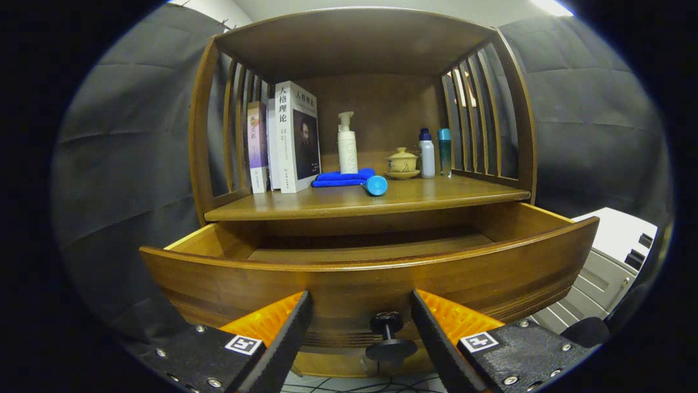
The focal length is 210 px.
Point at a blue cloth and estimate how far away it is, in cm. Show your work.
Location: (327, 179)
Edges: (312, 181), (374, 175)
Size in the image = sqrt((374 - 312)**2 + (181 - 175)**2) = 62 px
Real size ~ 13.6 cm
Depth = focal length * real size / size in the image = 210 * 13.6 / 62 = 46.1 cm
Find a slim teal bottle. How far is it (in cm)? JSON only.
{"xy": [443, 134], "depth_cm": 47.6}
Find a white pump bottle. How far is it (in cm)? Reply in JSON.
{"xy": [348, 155], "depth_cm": 48.1}
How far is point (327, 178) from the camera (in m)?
0.458
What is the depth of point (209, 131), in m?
0.764
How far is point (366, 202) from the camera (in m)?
0.289
